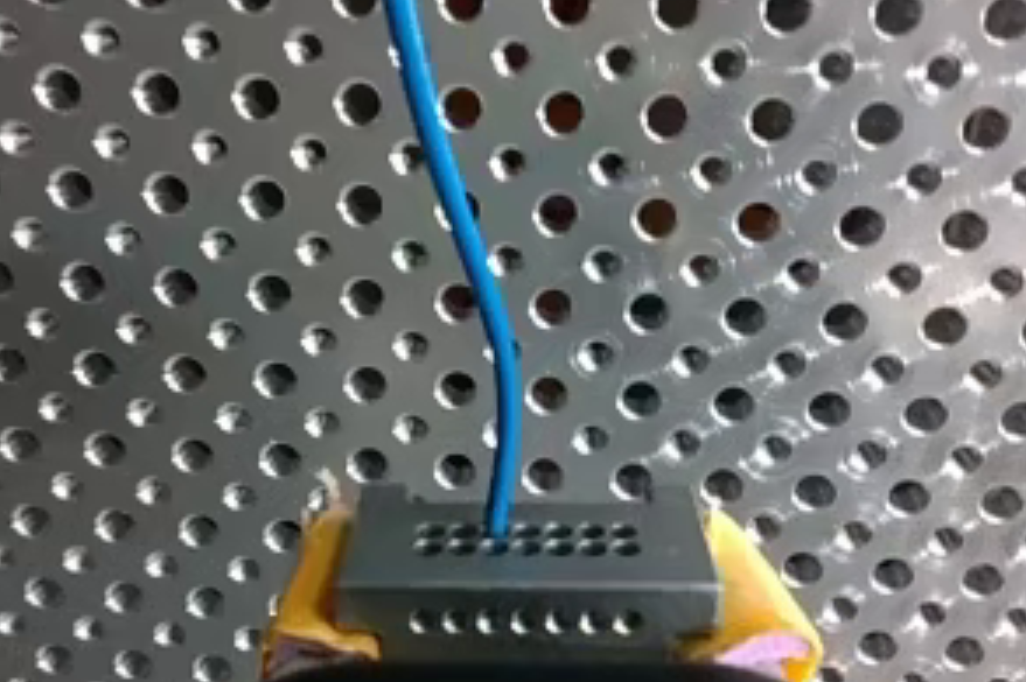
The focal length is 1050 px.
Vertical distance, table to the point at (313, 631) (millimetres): 119
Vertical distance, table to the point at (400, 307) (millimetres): 0
